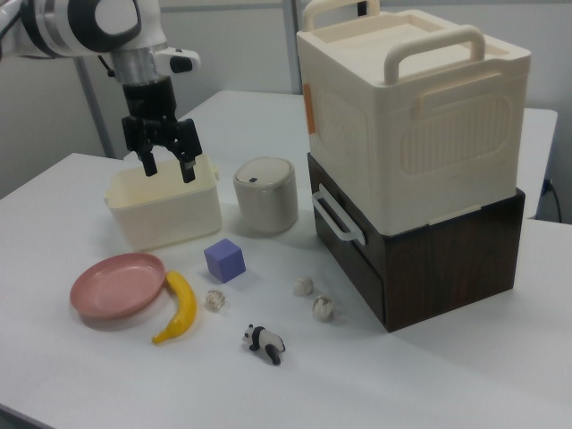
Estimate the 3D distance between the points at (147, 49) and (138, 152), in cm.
19.1
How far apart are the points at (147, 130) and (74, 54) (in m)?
0.17
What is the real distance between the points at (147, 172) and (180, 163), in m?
0.09
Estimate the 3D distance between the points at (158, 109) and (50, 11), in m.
0.20
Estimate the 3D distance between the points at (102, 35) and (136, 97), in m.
0.13
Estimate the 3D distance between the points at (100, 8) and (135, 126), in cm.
24.1
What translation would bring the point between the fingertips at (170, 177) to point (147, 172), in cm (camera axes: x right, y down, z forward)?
-4.1, -1.0, 1.4
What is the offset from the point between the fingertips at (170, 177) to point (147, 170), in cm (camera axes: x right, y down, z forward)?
-4.2, -1.3, 1.2
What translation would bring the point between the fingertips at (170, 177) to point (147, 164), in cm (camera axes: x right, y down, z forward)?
-4.1, -2.2, 1.2
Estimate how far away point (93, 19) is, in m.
0.69
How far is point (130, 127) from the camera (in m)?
0.91
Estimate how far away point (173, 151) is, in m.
0.86
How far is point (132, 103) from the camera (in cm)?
83.2
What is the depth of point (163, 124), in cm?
85.3
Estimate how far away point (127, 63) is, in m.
0.79
